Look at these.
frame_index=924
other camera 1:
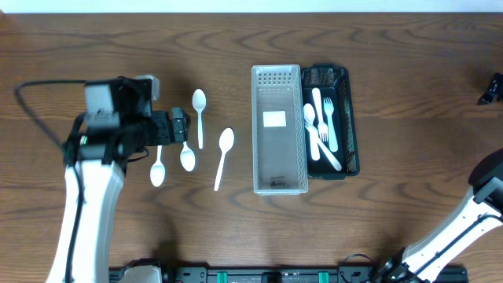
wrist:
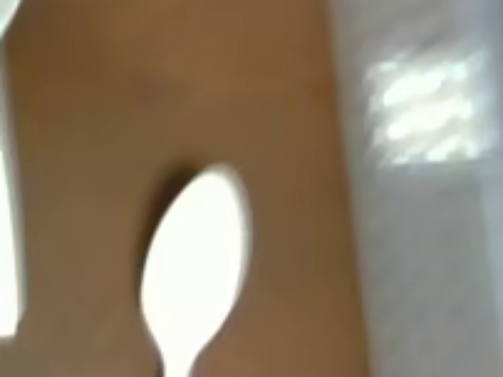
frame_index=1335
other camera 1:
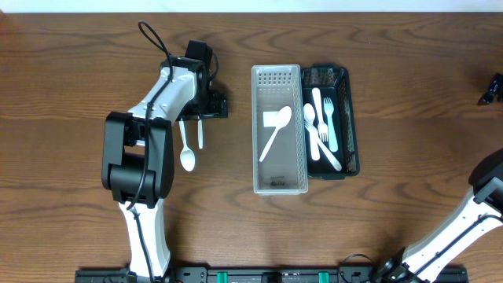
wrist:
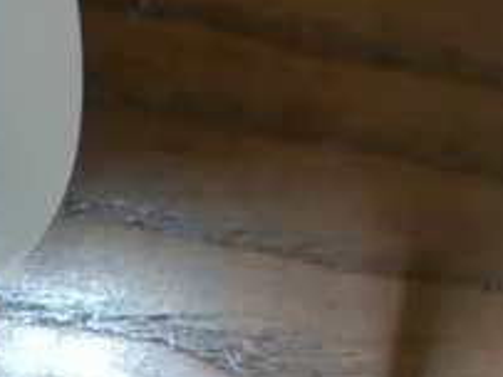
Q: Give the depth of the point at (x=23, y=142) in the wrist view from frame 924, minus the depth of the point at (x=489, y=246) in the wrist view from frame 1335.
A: 18.4 cm
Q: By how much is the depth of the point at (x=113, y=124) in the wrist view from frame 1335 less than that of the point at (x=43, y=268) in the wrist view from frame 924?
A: 20.1 cm
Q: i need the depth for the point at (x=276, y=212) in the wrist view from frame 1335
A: 9.6 cm
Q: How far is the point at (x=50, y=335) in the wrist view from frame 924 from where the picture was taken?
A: 28.6 cm
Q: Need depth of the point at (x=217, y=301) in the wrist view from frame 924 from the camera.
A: 31.4 cm
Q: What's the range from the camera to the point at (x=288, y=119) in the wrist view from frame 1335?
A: 9.2 cm
